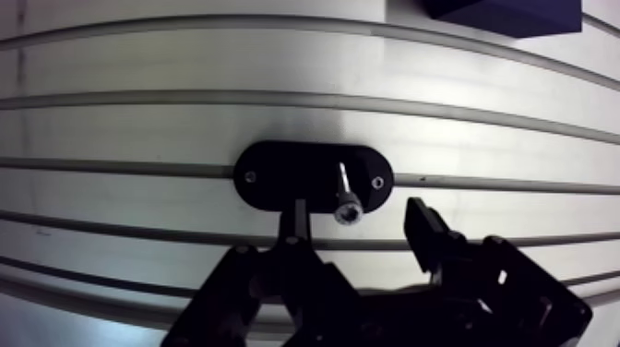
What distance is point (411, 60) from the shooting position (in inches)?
8.50

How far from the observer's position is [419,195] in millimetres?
241

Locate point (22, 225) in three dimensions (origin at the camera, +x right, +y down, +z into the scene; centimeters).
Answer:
(-24.3, 4.3, 24.3)

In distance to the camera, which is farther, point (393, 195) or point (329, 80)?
point (393, 195)

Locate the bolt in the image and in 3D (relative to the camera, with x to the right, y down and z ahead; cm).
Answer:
[343, 194], at (2.6, 0.9, 19.3)

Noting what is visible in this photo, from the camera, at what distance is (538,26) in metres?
0.158

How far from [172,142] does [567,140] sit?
1.017 feet

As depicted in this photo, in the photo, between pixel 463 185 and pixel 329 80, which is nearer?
pixel 329 80

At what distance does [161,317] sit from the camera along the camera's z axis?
0.262 metres

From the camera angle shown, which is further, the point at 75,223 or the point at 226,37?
the point at 75,223

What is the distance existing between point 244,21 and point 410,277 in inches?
8.72

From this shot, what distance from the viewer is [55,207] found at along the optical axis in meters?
0.239

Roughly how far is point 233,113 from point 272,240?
9.3cm

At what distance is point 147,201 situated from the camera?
0.239 meters

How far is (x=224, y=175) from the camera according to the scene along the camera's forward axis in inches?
9.36

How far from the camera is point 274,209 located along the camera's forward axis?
22.5cm

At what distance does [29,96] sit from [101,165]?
8.8 cm

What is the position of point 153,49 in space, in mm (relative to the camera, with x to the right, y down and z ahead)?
(-95, -85, 211)
